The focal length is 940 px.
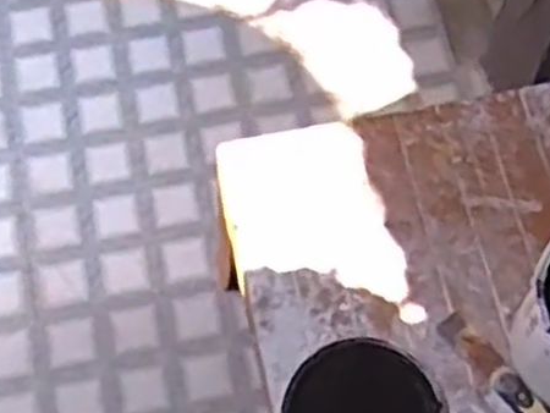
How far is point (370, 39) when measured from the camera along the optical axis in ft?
5.86

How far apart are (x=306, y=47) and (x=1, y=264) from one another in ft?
2.22

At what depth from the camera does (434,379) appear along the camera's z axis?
1057 mm

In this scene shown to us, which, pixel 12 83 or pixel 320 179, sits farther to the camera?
pixel 12 83

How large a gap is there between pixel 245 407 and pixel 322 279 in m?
0.45

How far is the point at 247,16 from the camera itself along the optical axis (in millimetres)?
1829

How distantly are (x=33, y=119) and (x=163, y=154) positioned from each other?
0.25 meters

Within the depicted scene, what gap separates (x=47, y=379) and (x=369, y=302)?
0.66m

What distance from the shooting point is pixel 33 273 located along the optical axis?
63.23 inches

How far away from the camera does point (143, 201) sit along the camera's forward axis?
65.23 inches

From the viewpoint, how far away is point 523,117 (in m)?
1.20

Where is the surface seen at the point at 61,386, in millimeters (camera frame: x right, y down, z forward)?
(-340, 288, 1533)

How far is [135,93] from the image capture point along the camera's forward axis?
174.5cm

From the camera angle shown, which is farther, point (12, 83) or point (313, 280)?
point (12, 83)

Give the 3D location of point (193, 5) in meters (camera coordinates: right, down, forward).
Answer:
(-0.159, -0.395, 1.854)

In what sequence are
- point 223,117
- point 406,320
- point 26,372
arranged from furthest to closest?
point 223,117, point 26,372, point 406,320

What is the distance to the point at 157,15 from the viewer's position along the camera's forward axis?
1828 mm

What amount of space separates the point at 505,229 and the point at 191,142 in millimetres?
727

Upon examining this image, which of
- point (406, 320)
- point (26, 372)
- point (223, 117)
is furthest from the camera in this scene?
point (223, 117)

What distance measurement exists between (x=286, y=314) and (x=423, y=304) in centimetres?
16.2

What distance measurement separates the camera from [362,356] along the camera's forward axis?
3.912ft

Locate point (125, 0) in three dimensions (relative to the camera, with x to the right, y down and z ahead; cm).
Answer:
(-28.9, -39.8, 183.5)

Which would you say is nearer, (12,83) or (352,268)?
(352,268)
